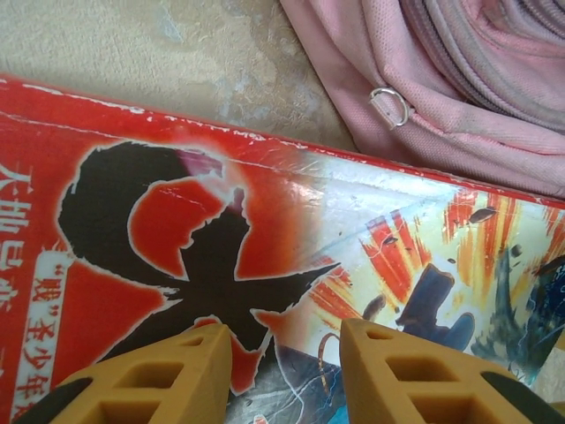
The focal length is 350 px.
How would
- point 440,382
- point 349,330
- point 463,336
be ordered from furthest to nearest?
point 463,336 > point 349,330 > point 440,382

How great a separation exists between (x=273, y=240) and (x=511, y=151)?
0.088 meters

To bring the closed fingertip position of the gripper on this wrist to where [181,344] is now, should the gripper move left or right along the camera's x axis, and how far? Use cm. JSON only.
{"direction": "left", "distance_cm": 2.4}

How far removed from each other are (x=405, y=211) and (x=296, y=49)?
7.2 cm

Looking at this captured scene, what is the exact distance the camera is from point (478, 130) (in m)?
0.108

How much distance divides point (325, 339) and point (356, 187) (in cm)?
4.4

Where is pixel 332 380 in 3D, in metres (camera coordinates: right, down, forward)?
(0.016, 0.049, 0.101)

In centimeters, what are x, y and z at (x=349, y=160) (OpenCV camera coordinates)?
(1.8, -1.3, 8.9)

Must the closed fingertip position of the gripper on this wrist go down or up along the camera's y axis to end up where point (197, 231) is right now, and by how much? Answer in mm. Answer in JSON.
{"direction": "up", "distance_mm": 30}

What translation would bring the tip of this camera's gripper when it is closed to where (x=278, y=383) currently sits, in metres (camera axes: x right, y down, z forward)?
(-0.002, 0.013, 0.003)

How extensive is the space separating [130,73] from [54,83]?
0.76 inches

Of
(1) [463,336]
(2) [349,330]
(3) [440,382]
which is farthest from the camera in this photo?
(1) [463,336]

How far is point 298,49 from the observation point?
0.127m

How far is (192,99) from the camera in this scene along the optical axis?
107 mm

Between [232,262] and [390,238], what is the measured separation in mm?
46

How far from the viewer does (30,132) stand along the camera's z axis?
0.064 m

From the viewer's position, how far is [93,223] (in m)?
0.071

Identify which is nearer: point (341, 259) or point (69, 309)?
point (69, 309)

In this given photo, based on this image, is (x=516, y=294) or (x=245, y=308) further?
(x=516, y=294)

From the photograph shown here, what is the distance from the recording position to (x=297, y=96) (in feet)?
0.415

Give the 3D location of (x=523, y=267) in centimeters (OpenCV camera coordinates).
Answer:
(9.1, 2.1, 12.8)

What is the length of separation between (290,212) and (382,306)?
0.043 metres

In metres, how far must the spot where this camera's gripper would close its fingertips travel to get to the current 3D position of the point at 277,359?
0.006

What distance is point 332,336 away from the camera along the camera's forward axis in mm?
98

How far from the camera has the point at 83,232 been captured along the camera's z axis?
7.1 centimetres

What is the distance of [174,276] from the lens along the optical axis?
78mm
